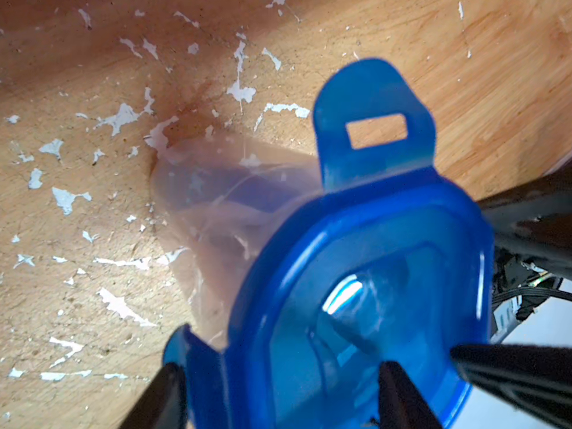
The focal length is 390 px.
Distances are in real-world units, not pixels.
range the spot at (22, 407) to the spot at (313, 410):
17.8 centimeters.
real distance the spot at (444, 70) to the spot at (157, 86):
21.8 centimeters.
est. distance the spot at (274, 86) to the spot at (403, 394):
17.9 centimeters.
